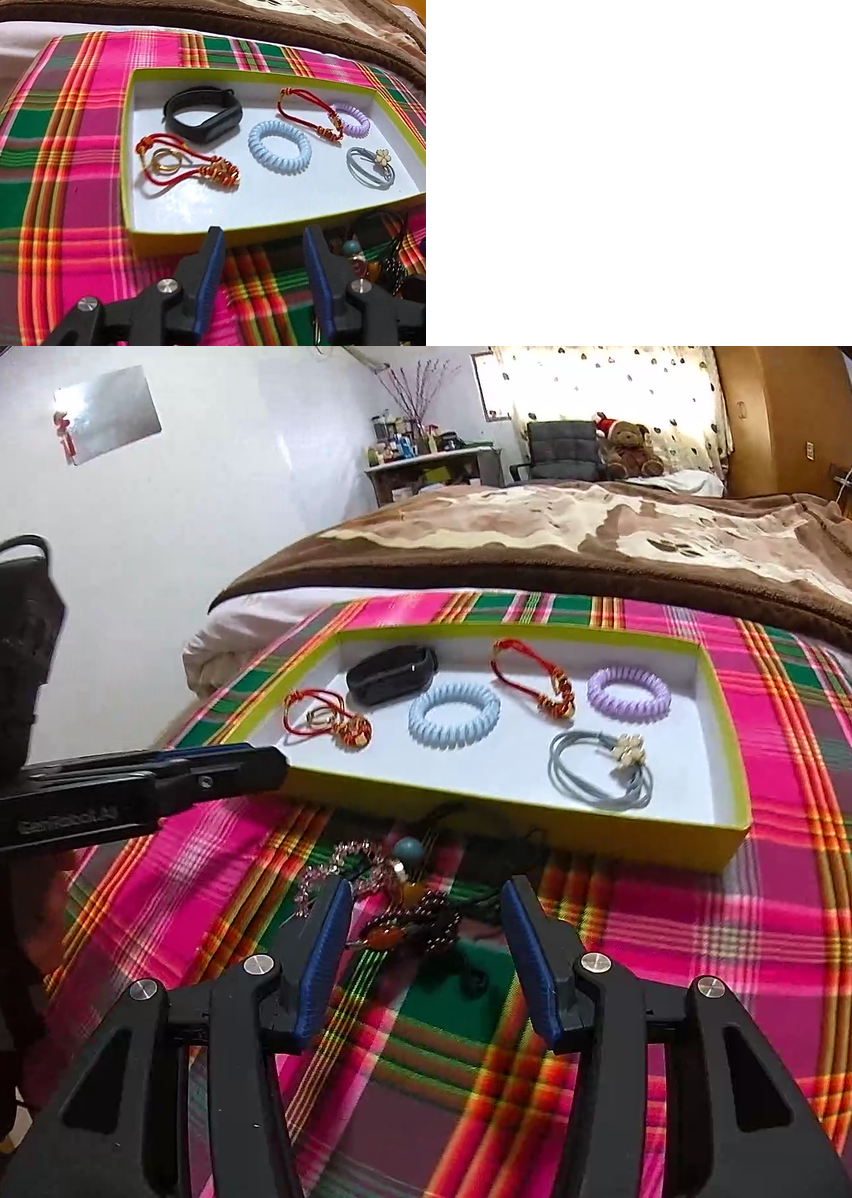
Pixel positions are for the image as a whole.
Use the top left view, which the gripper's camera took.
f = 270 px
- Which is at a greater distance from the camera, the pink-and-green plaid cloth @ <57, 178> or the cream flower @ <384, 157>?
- the cream flower
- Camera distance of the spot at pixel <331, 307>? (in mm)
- 68 mm
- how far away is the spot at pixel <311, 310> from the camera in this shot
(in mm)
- 146 mm
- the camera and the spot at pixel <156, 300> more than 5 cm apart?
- yes
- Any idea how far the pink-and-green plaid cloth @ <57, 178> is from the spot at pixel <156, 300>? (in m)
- 0.141 m
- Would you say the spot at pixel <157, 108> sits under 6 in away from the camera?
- no
